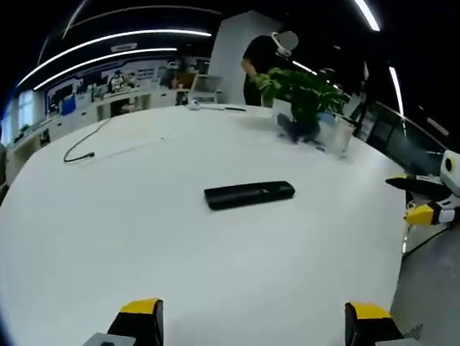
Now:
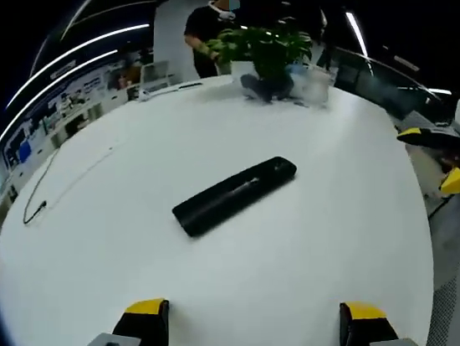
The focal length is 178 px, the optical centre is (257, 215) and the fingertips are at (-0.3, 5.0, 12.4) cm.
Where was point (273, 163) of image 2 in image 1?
[280, 184]
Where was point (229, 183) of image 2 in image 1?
[246, 187]
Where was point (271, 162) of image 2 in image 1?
[279, 183]
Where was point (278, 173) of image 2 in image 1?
[281, 191]
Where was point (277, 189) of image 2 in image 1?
[278, 201]
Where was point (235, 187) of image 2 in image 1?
[250, 190]
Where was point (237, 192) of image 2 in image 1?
[250, 193]
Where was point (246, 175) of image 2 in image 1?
[259, 186]
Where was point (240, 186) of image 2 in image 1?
[254, 192]
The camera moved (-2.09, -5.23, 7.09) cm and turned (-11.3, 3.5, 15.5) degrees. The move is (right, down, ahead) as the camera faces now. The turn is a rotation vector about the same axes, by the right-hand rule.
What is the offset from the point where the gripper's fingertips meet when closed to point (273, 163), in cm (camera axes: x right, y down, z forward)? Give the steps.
In image 1: (280, 184)
Lens distortion: small
With the camera's turn undone = (280, 184) rotated by (11.3, -3.5, -15.5) degrees = (256, 143)
Shift in y = 143 - 163 = -20 px
Pixels from centre = 143 - 215 = -72 px
Depth = (focal length · move down - pixels from centre · move ahead) / shift = (178 · (-5.23) - (-72) · 7.09) / (-20) = (-930.94 - (-510.48)) / (-20) = -420.46 / (-20) = 21.0 cm
Right of the camera ≈ 1.9 cm
Down from the camera ≈ -6.4 cm
From the fingertips = (right, down, depth) - fingertips = (1.9, -6.4, 21.0) - (-0.3, 5.0, 12.4) = (2.2, -11.4, 8.6) cm
Between the fingers? no
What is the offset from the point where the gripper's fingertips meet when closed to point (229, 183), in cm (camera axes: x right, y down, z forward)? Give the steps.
In image 1: (246, 187)
Lens distortion: small
With the camera's turn undone = (246, 187) rotated by (11.3, -3.5, -15.5) degrees = (222, 155)
Shift in y = 155 - 183 = -28 px
Pixels from centre = 155 - 215 = -60 px
Depth = (focal length · move down - pixels from centre · move ahead) / shift = (178 · (-5.23) - (-60) · 7.09) / (-28) = (-930.94 - (-425.4)) / (-28) = -505.54 / (-28) = 18.1 cm
Right of the camera ≈ -2.9 cm
Down from the camera ≈ -3.4 cm
From the fingertips = (right, down, depth) - fingertips = (-2.9, -3.4, 18.1) - (-0.3, 5.0, 12.4) = (-2.6, -8.4, 5.7) cm
Between the fingers? no
